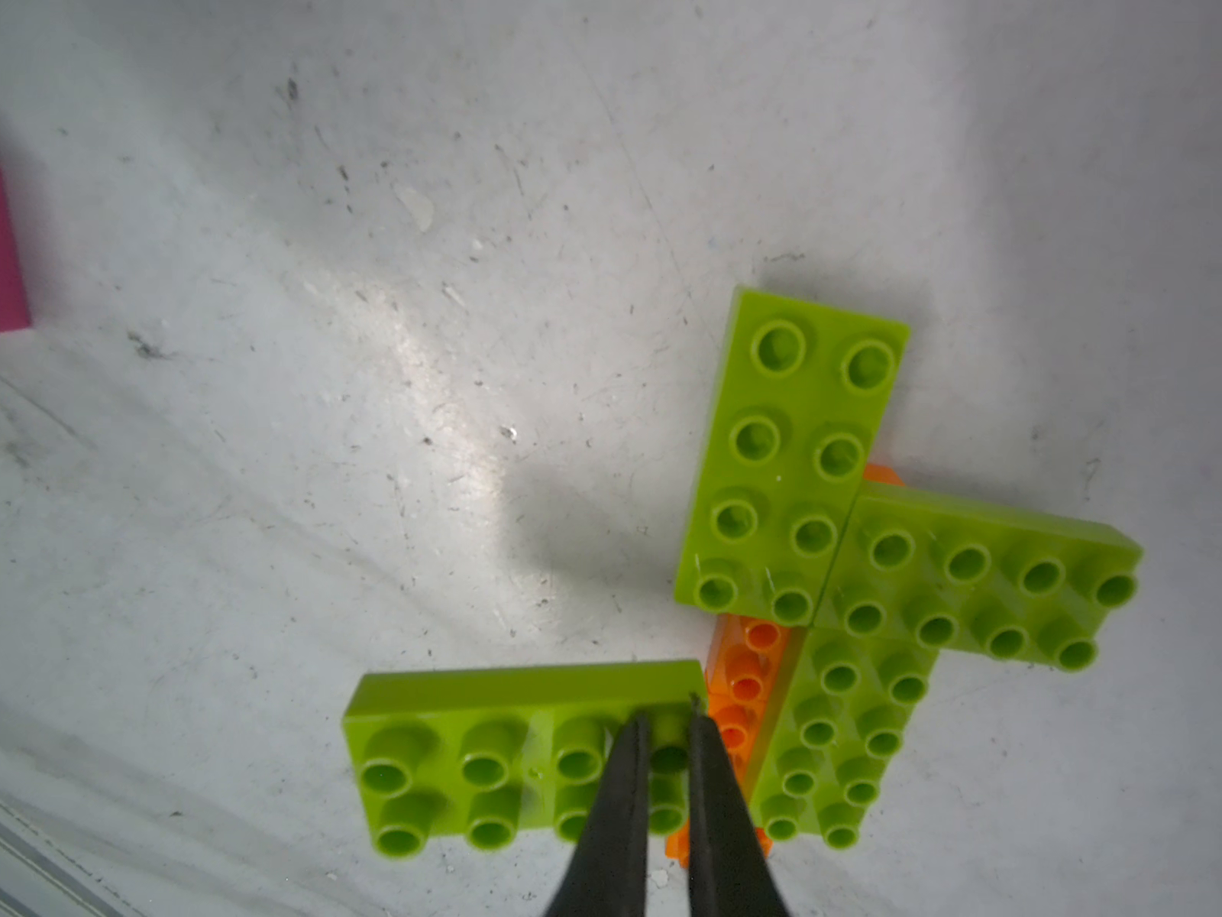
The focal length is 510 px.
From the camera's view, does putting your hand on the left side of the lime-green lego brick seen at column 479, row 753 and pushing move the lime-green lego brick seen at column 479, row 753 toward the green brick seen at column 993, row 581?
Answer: yes
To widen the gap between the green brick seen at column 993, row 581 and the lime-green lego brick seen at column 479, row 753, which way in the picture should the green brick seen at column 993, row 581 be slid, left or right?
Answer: right
